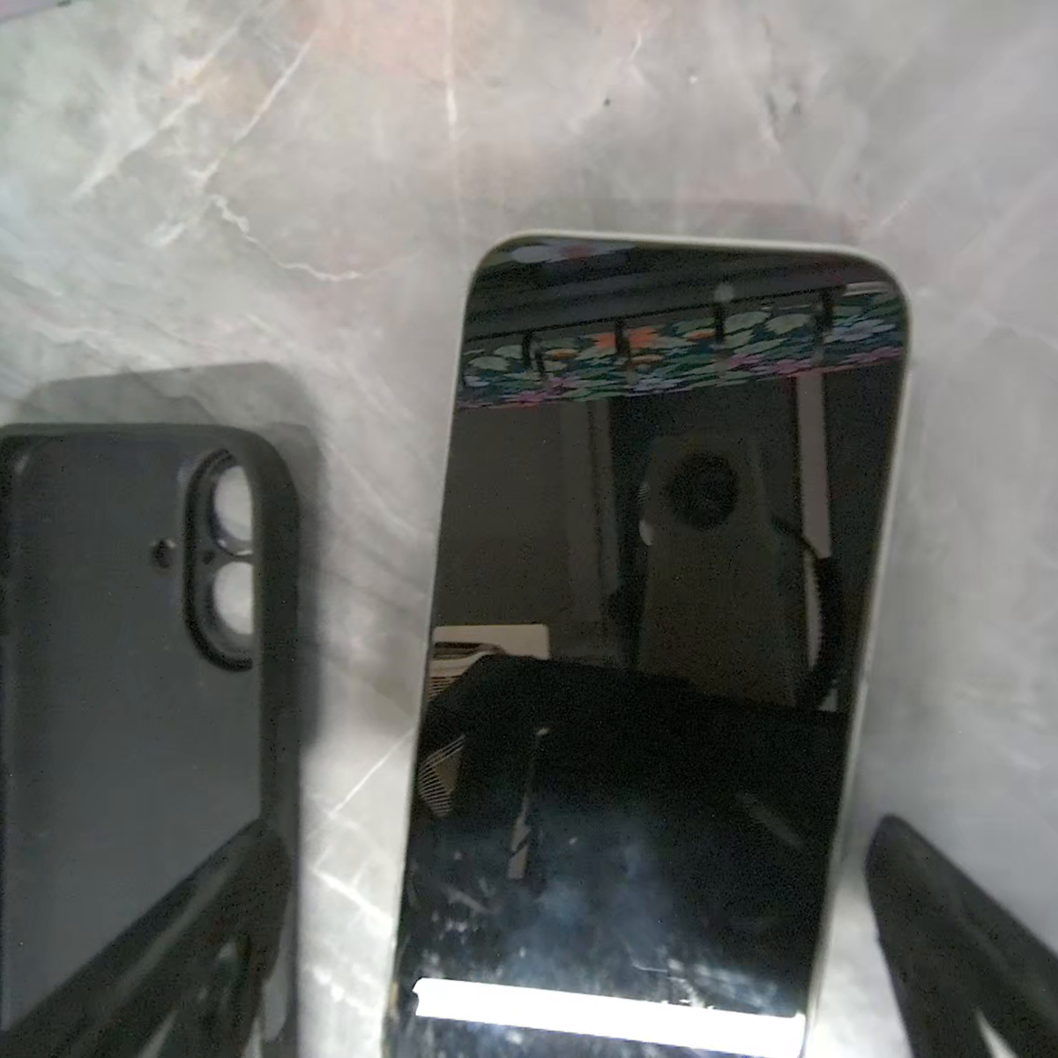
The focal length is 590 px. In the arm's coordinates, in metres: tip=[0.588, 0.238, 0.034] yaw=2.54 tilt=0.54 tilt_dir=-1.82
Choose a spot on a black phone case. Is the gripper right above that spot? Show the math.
Black phone case: at (129, 718)
Spot straight below the gripper: (566, 837)
Offset right in the picture ≈ -0.093 m
Offset up in the picture ≈ 0.012 m
Picture right, in the arm's axes = (cos(yaw), sin(yaw)) = (cos(2.54), sin(2.54)) = (-0.824, 0.566)
Picture up, in the arm's axes = (-sin(yaw), cos(yaw)) = (-0.566, -0.824)
Move = offset right × picture right + offset up × picture up = -0.093 × (-0.824, 0.566) + 0.012 × (-0.566, -0.824) = (0.070, -0.063) m
Goal = tip + move = (0.588, 0.238) + (0.070, -0.063) = (0.658, 0.175) m
Distance to move = √(0.070² + (-0.063)²) = 0.094 m
Lined up (within 0.02 m)? 0.094 ≥ 0.02, so no
